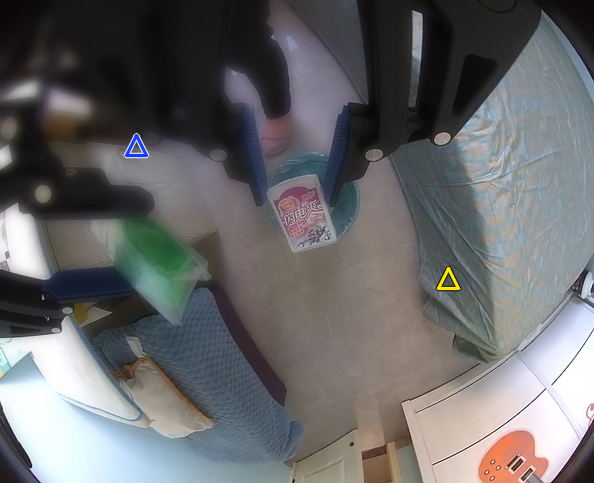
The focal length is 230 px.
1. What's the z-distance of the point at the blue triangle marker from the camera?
817 millimetres
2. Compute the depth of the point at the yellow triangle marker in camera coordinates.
614 millimetres
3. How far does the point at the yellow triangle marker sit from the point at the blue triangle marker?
1389 millimetres
